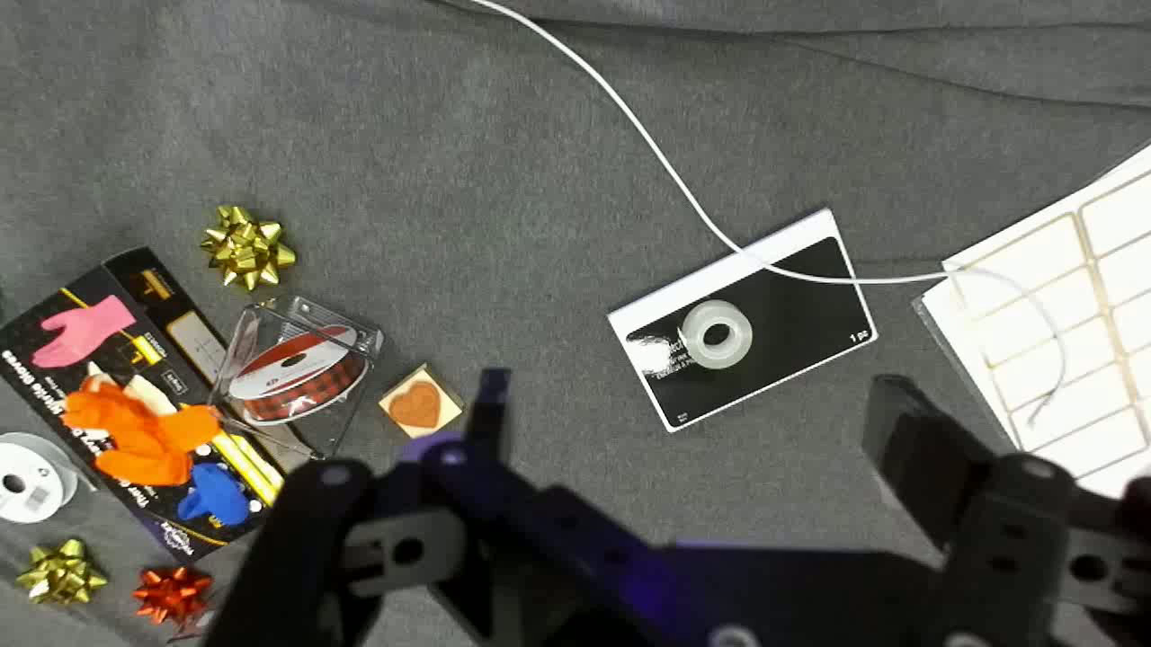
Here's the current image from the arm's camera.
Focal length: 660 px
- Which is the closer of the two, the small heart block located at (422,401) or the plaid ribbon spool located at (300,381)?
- the plaid ribbon spool
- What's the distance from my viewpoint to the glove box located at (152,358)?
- about 49.9 cm
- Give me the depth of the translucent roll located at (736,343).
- about 53.8 cm
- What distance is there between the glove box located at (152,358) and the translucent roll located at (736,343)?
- about 45.3 cm
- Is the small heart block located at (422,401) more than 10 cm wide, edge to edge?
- no
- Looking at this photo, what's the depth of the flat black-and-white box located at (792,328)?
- about 54.8 cm
